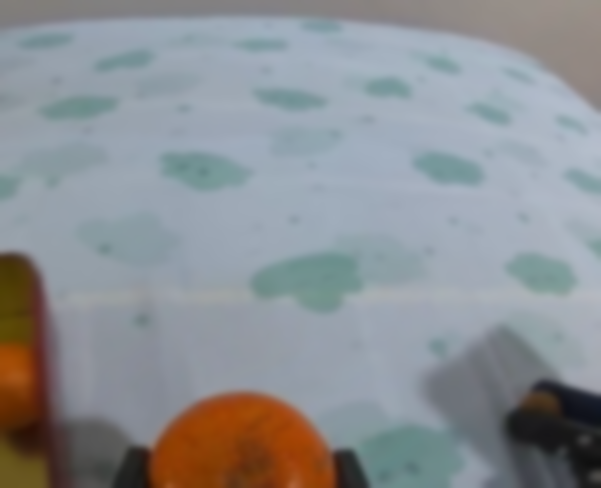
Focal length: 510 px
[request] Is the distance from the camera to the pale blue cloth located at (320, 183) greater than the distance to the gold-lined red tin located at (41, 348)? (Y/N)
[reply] Y
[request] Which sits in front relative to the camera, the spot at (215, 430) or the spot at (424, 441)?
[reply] spot at (215, 430)
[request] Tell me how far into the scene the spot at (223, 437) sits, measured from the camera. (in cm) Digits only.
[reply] 9.4
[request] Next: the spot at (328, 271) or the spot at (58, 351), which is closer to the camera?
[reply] spot at (58, 351)
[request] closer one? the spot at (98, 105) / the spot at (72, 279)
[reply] spot at (72, 279)
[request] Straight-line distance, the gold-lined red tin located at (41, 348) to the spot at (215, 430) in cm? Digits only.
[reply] 11.9
